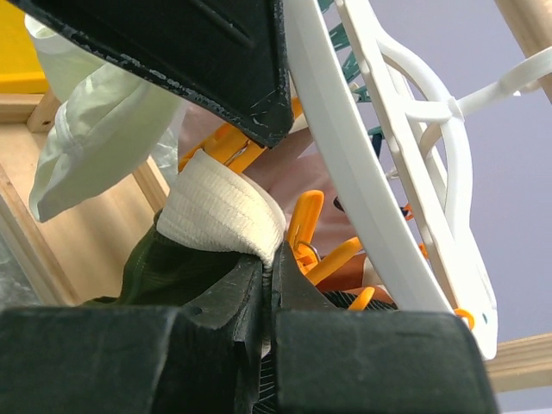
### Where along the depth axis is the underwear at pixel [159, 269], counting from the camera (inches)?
Depth: 6.0 inches.

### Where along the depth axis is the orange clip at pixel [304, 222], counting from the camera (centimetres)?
The orange clip at pixel [304, 222] sits about 15.5 centimetres away.

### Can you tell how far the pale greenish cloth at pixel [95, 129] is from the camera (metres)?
Looks like 0.182 metres.

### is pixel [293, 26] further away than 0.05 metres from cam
yes

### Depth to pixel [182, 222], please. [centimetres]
Its depth is about 14.1 centimetres.

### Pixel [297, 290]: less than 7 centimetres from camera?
no

